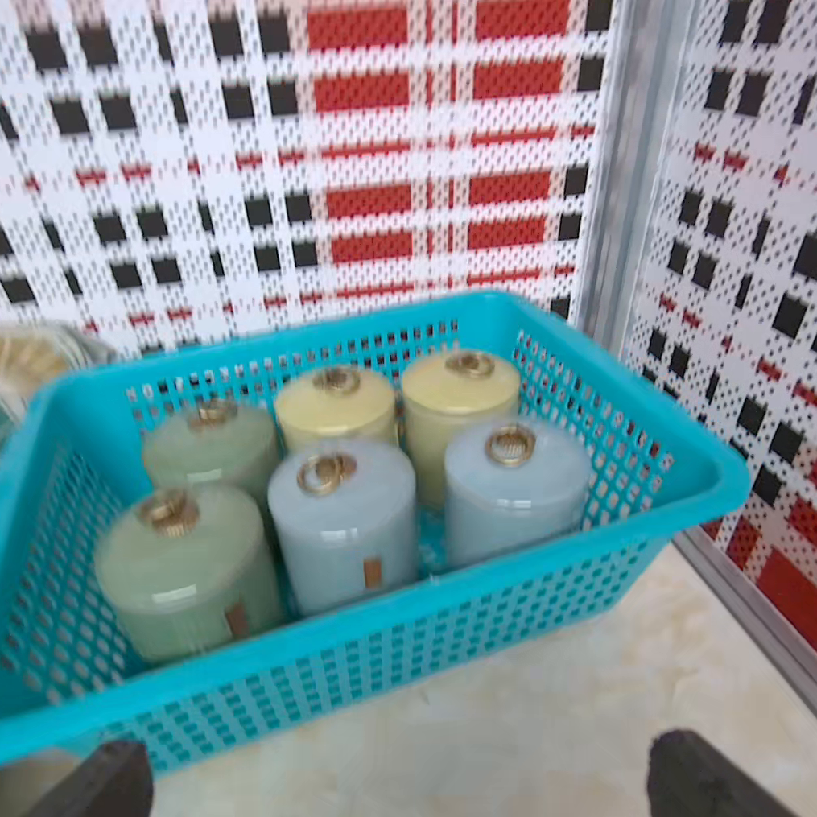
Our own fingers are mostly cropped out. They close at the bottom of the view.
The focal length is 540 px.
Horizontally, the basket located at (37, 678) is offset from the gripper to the left.
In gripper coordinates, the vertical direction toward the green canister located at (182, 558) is down.
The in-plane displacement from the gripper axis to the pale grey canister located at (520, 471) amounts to 6.7 centimetres to the right and 3.9 centimetres down.
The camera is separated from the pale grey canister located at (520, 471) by 28.6 centimetres.
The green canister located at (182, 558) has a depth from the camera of 25.6 centimetres.
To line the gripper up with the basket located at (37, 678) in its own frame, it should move 15.7 centimetres to the left and 9.3 centimetres down.
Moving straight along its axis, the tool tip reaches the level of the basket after 11.1 centimetres.
